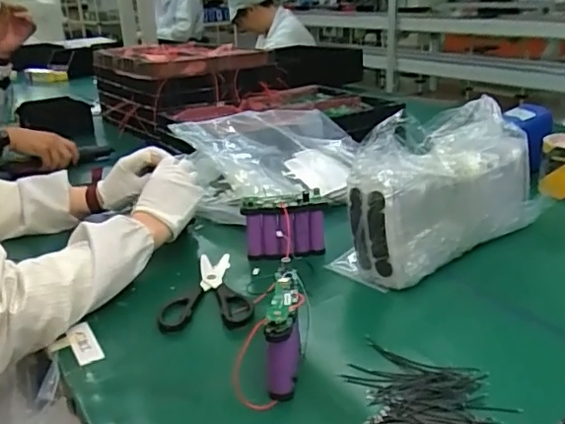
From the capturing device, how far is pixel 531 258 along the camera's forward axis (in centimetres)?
82.2

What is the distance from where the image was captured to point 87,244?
0.714 metres

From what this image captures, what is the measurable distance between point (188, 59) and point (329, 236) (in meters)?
0.787

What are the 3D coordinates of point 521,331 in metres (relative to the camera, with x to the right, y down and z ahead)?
(0.330, 0.165, 0.765)

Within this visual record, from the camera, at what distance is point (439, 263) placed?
728 millimetres

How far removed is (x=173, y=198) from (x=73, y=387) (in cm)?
31.4

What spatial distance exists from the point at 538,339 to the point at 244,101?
961mm

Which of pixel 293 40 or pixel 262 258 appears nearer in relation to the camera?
pixel 262 258

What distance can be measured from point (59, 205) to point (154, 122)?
569 mm

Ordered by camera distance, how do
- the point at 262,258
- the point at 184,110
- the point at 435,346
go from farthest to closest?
the point at 184,110
the point at 262,258
the point at 435,346

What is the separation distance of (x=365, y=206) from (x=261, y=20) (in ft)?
7.290

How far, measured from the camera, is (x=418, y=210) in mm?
701

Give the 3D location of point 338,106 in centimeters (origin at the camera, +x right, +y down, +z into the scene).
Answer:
(13.7, -25.9, 135.3)

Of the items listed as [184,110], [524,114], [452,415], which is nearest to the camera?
[452,415]

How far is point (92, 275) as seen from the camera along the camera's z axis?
663 millimetres

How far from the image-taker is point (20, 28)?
4.924 ft

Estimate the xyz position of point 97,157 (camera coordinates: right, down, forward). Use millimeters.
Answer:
(-458, -135, 1369)

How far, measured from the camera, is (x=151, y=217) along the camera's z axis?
2.595 feet

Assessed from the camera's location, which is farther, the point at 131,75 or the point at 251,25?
the point at 251,25

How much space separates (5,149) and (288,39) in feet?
5.490

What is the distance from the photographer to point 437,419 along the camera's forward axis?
0.499m

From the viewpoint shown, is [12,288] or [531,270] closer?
[12,288]

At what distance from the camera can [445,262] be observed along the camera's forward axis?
2.471ft
